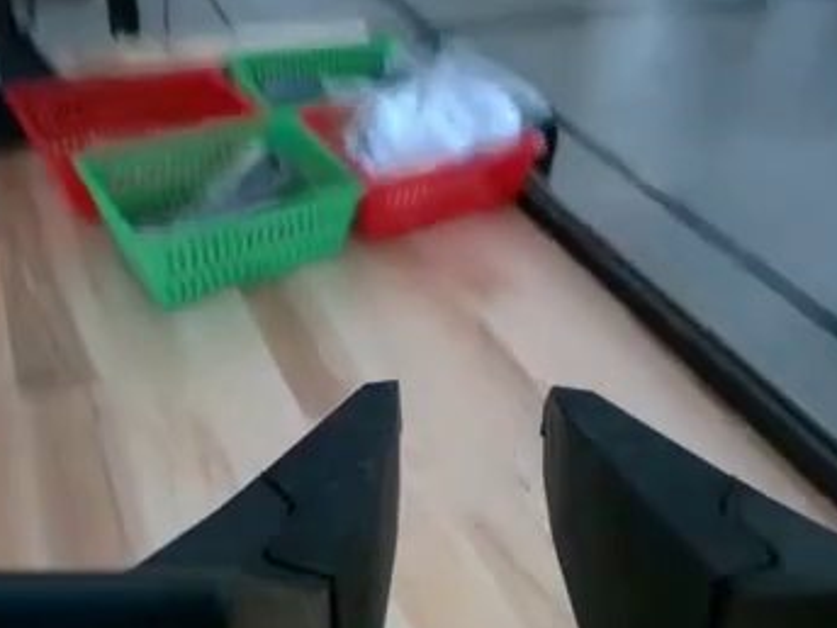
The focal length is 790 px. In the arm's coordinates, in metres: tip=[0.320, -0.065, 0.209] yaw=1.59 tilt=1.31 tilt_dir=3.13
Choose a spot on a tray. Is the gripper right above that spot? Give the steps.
Tray: pixel (205, 237)
Going straight down, the gripper lands: below the picture
Error right in the picture ≈ -0.103 m
Error up in the picture ≈ 0.302 m
Picture right, in the arm's axes = (cos(yaw), sin(yaw)) = (cos(1.59), sin(1.59)) = (-0.019, 1.000)
Picture up, in the arm's axes = (-sin(yaw), cos(yaw)) = (-1.000, -0.019)
Move = error right · picture right + error up · picture up = -0.103 · (-0.019, 1.000) + 0.302 · (-1.000, -0.019) = (-0.300, -0.109) m
Goal = tip + move = (0.320, -0.065) + (-0.300, -0.109) = (0.020, -0.174) m
Length of the move = √((-0.300)² + (-0.109)²) = 0.319 m
Lined up (within 0.02 m)? 0.319 ≥ 0.02, so no
